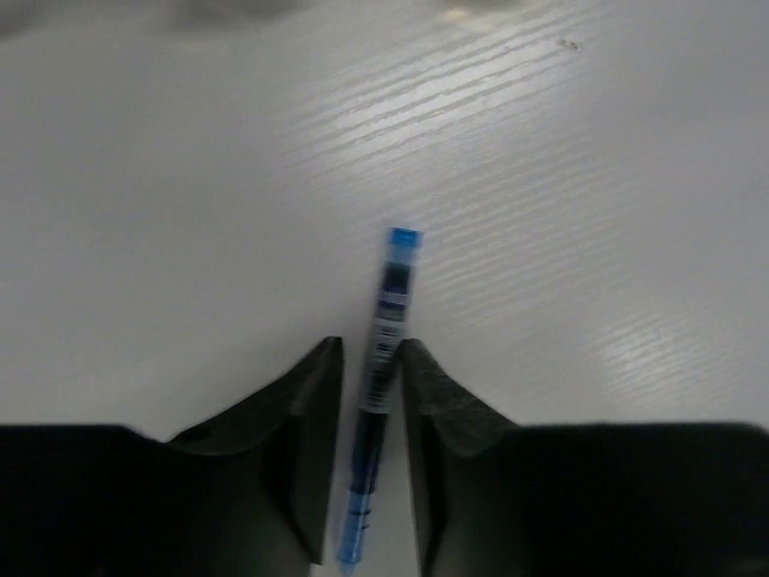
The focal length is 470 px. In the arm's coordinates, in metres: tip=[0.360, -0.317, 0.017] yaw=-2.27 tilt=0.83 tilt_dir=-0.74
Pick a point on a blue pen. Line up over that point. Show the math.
Blue pen: pixel (388, 329)
Going straight down, the gripper lands at: (369, 345)
Offset right in the image: about 0.006 m
Offset up in the image: about 0.005 m
Image right, in the arm's axes = (cos(yaw), sin(yaw)) = (cos(-2.27), sin(-2.27)) = (-0.644, -0.765)
Image up, in the arm's axes = (-sin(yaw), cos(yaw)) = (0.765, -0.644)
Move = offset right * image right + offset up * image up = 0.006 * (-0.644, -0.765) + 0.005 * (0.765, -0.644) = (0.000, -0.008) m
Target = tip + move = (0.360, -0.317) + (0.000, -0.008) = (0.360, -0.325) m
Length of the move = sqrt(0.000^2 + (-0.008)^2) = 0.008 m
Lined up to begin with (within 0.02 m)? 0.008 < 0.02, so yes
